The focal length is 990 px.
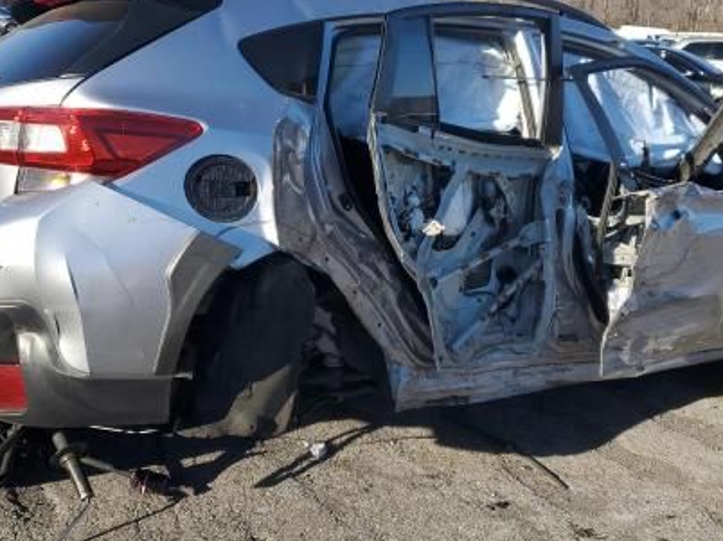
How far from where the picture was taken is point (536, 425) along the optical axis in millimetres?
4415

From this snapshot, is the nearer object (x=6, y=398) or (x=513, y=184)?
(x=6, y=398)

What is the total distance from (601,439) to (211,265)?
2.18 meters

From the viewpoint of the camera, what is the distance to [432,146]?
359 cm

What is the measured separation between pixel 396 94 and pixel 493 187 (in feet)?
2.01

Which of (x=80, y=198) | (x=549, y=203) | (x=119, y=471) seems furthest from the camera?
(x=549, y=203)

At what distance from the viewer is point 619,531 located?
3.51 meters

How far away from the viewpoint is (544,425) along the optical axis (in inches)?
174

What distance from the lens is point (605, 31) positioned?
4461 mm

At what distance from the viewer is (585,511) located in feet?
11.9

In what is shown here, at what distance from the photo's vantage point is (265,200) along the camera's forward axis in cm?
305

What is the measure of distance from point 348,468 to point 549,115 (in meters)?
1.60

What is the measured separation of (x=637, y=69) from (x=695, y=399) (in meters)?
1.65

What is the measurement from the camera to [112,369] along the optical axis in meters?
2.87

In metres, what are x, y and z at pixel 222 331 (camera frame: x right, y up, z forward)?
(-0.43, -0.19, 3.09)

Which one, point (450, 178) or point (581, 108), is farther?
point (581, 108)

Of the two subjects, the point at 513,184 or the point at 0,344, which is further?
the point at 513,184

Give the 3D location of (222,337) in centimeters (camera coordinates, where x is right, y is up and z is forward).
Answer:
(-43, -21, 308)

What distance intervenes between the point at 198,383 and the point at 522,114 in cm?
177

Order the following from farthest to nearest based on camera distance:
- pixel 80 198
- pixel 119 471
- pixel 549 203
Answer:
pixel 549 203 > pixel 119 471 > pixel 80 198

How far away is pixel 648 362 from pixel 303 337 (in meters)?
1.83

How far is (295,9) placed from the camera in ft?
11.1

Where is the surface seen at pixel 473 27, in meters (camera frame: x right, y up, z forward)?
(0.44, 0.95, 3.89)
